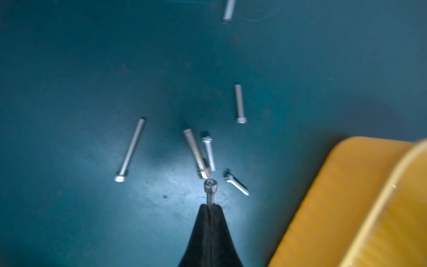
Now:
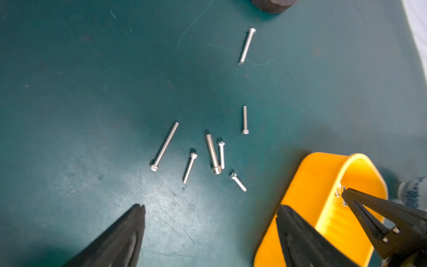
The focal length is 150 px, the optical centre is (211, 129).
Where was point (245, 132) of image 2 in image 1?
[240, 121]
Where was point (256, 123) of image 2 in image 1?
[257, 106]
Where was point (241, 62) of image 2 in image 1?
[227, 20]
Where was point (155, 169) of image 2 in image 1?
[121, 179]
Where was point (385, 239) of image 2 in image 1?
out of view
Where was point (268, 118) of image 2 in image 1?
[276, 97]
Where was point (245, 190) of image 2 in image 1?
[247, 194]
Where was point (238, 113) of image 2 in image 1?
[228, 95]
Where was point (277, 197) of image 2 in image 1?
[295, 199]
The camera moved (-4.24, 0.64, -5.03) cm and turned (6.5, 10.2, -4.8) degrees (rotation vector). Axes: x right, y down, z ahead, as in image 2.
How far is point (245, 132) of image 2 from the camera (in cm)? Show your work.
Same point in image 1: (240, 121)
Lens distortion: small
With the camera's turn undone = (240, 121) rotated by (-6.5, -10.2, 4.8) degrees = (213, 139)
Disparity in x = 213 − 245 = -32 px
Pixels from centre = 213 − 211 = 2 px
Depth = (focal length × move right − pixels from centre × move ahead) / disparity = (150 × (-4.24) − 2 × (-5.03)) / (-32) = (-636 − (-10.06)) / (-32) = -625.94 / (-32) = 19.6 cm
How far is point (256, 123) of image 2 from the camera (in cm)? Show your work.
Same point in image 1: (257, 106)
Lens distortion: small
With the camera's turn undone = (257, 106) rotated by (-6.5, -10.2, 4.8) degrees = (230, 126)
Disparity in x = 230 − 256 = -26 px
Pixels from centre = 230 − 211 = 19 px
Depth = (focal length × move right − pixels from centre × move ahead) / disparity = (150 × (-4.24) − 19 × (-5.03)) / (-26) = (-636 − (-95.57)) / (-26) = -540.43 / (-26) = 20.8 cm
